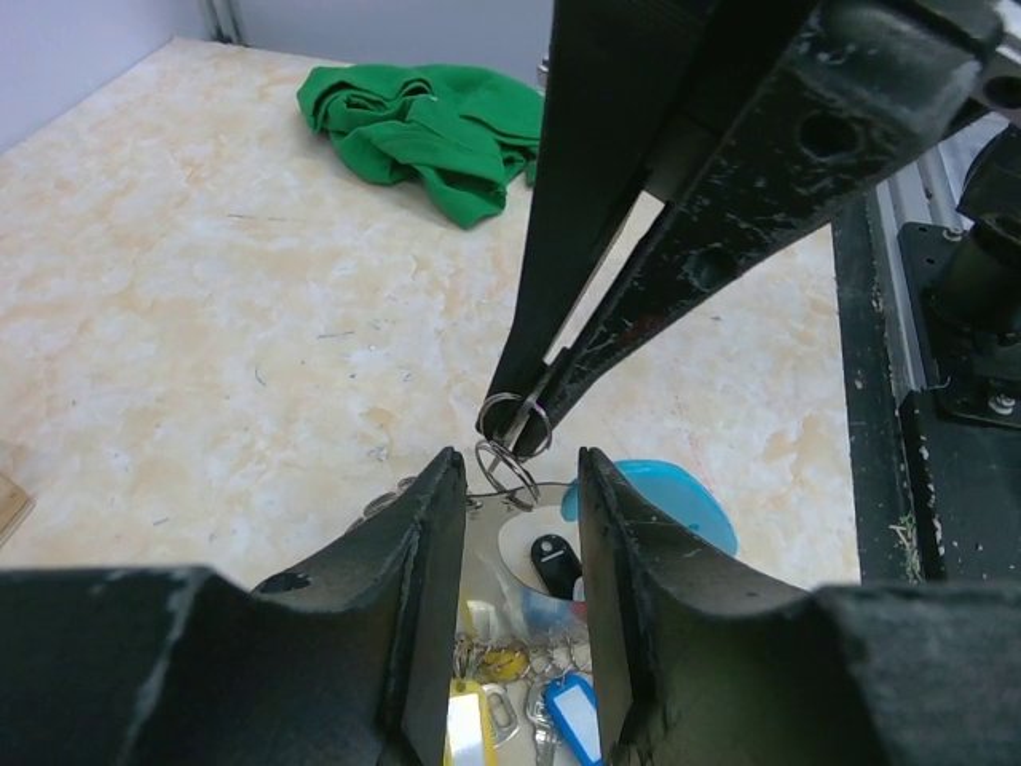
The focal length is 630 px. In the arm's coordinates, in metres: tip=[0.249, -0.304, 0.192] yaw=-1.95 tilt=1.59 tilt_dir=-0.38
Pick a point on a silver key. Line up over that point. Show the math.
Silver key: pixel (536, 714)
Where the gripper would land: (532, 681)
Offset right in the picture ≈ 0.002 m
Offset up in the picture ≈ -0.013 m
Picture right, in the arm's axes = (cos(yaw), sin(yaw)) = (cos(-1.95), sin(-1.95)) = (-0.370, -0.929)
Picture up, in the arm's axes = (-sin(yaw), cos(yaw)) = (0.929, -0.370)
Move = offset right × picture right + offset up × picture up = 0.002 × (-0.370, -0.929) + (-0.013) × (0.929, -0.370) = (-0.013, 0.003) m
Target = tip + move = (0.249, -0.304) + (-0.013, 0.003) = (0.236, -0.301) m
Distance to move = √((-0.013)² + 0.003²) = 0.013 m
Lined up before moving (within 0.02 m)? 0.013 < 0.02, so yes
